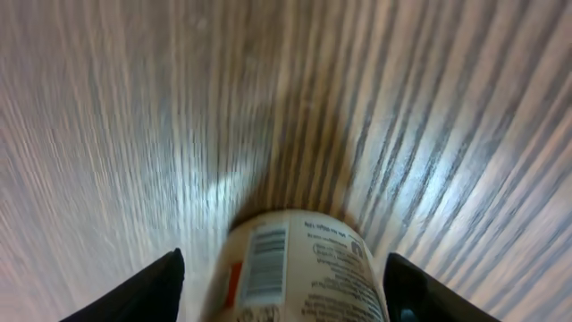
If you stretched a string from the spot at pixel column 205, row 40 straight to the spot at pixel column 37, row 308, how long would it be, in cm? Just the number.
20
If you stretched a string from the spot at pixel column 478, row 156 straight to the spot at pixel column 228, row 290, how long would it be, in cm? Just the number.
10
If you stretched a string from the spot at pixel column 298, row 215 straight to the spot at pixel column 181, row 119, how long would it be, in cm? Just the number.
6
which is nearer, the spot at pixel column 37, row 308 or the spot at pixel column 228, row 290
spot at pixel column 228, row 290
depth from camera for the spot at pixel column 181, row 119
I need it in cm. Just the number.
10
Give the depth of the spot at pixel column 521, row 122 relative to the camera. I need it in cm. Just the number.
9
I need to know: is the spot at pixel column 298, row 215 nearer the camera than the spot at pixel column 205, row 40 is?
No.
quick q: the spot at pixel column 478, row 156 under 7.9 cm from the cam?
No.
